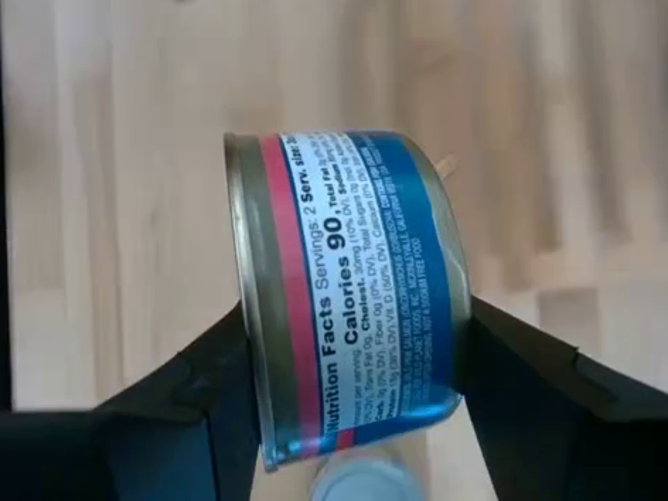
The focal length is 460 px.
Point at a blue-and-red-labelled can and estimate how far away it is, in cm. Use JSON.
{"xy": [348, 290], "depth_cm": 8.5}
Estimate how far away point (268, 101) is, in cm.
37.3
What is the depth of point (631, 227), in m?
0.199
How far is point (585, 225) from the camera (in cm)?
19.9
